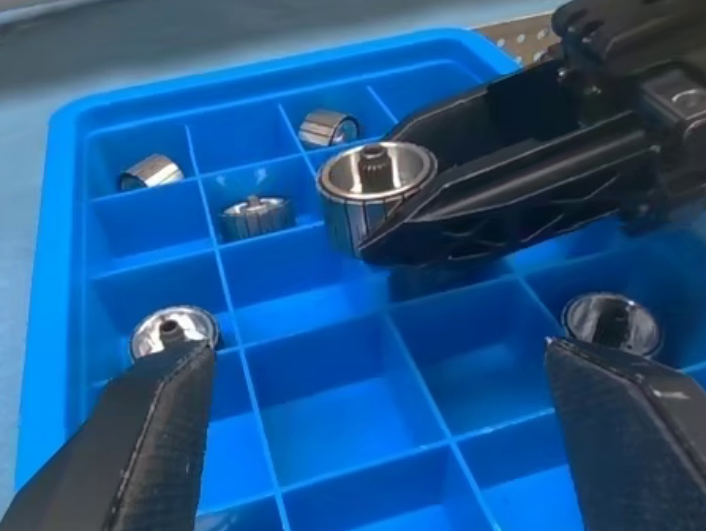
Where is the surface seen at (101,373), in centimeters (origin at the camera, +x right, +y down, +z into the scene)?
(-8.7, 3.8, 20.5)

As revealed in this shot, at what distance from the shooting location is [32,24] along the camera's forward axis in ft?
1.867

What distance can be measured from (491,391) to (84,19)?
1.745ft

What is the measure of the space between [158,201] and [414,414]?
6.24 inches

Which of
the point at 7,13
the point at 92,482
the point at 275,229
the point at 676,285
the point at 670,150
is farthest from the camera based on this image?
the point at 7,13

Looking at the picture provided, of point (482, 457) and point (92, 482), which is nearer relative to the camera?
point (92, 482)

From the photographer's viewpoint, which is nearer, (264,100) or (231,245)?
(231,245)

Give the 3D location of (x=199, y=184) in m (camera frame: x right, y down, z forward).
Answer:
(-0.070, -0.037, 0.281)

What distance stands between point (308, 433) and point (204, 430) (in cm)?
12.6

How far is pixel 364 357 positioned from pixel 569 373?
5.16 inches

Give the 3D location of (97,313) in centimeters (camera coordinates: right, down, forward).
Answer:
(-9.7, 1.8, 22.6)

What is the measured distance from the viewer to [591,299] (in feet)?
0.758

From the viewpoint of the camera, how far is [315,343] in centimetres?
21.4

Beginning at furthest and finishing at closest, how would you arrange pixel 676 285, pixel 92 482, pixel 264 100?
pixel 264 100 → pixel 676 285 → pixel 92 482

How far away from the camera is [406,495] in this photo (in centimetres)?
18.3

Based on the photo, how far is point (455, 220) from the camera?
0.522 ft

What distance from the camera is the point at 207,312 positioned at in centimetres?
23.1

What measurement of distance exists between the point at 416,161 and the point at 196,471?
0.395 feet

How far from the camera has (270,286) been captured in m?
0.262

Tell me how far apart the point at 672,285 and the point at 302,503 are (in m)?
0.150

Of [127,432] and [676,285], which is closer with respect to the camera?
[127,432]

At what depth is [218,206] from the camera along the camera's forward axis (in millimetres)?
288

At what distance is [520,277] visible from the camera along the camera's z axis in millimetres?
226
